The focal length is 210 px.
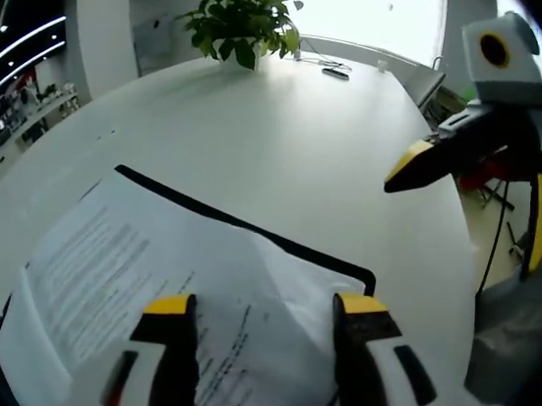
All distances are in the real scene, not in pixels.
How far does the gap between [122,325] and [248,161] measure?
0.668ft

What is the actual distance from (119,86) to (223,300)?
2898 millimetres

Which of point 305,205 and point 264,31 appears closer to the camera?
point 305,205

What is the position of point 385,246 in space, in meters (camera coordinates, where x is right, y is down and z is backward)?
(0.101, 0.038, -0.161)

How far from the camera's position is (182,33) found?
1809mm

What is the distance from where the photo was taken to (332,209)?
188 millimetres

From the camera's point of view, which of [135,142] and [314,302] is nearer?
[314,302]

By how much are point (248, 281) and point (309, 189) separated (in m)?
0.115

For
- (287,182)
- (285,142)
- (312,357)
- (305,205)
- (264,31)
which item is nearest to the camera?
(312,357)

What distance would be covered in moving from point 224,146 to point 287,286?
0.634ft

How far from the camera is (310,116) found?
33.2 cm

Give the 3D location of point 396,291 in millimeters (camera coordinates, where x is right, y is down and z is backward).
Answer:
(100, 70, -132)

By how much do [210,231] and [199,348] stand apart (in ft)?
0.287

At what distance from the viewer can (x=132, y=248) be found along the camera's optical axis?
139 millimetres

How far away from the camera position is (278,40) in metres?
0.534

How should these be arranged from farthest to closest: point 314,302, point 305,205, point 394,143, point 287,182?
point 394,143
point 287,182
point 305,205
point 314,302

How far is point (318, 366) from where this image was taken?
88mm

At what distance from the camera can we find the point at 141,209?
0.169 metres

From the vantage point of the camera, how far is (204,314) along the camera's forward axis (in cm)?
11.0

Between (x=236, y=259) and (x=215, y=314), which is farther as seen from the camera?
(x=236, y=259)

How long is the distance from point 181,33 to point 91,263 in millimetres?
2970

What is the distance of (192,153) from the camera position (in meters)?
0.242

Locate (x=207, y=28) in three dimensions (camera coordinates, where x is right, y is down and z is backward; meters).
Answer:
(-0.186, -0.521, -0.430)
